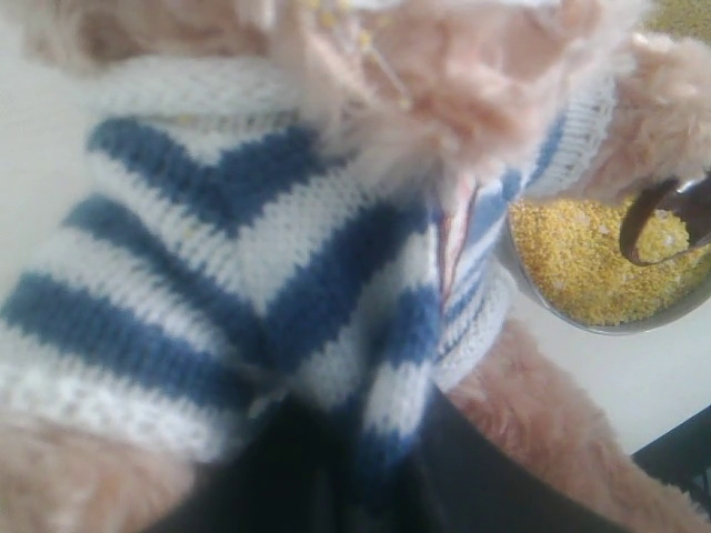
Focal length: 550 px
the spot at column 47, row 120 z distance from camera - 0.215 m
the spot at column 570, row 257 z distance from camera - 0.236 m
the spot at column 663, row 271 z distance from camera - 0.259 m
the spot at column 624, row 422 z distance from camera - 0.349 m
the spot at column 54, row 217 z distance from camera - 0.222 m
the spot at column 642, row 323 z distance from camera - 0.257 m
